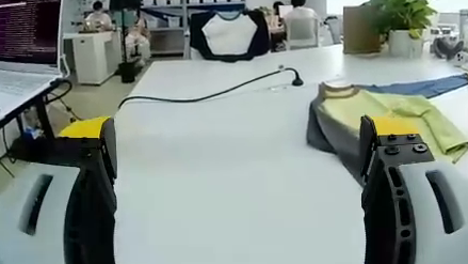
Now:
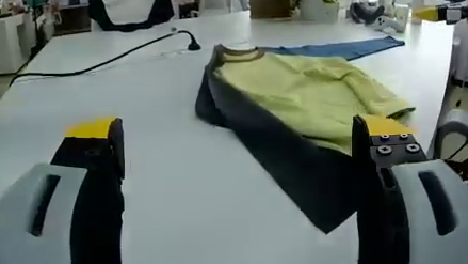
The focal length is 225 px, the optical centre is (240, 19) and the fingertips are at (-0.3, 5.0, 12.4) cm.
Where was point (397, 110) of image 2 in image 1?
[458, 143]
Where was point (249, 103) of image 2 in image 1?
[350, 134]
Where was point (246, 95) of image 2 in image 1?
[347, 128]
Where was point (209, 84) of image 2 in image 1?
[317, 118]
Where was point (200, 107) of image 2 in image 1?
[311, 137]
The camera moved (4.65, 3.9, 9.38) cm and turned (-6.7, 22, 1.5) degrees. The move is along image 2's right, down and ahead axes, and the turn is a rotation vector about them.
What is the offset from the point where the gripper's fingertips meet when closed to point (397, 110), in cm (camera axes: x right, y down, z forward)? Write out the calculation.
Match in image 1: (458, 143)
Lens distortion: too large to triangulate
Estimated depth ≈ 23.6 cm
Right of the camera ≈ 21.8 cm
Down from the camera ≈ 12.6 cm
Offset = (right, down, depth) − fingertips = (21.8, 12.6, 23.6) − (-0.3, 5.0, 12.4) = (22.1, 7.6, 11.2) cm
Between the fingers? no
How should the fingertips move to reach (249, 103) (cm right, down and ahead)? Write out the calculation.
Match in image 1: (350, 134)
Lens distortion: too large to triangulate
Estimated depth ≈ 30.7 cm
Right of the camera ≈ 1.4 cm
Down from the camera ≈ 11.9 cm
Offset = (right, down, depth) − fingertips = (1.4, 11.9, 30.7) − (-0.3, 5.0, 12.4) = (1.7, 6.9, 18.3) cm
Between the fingers? no
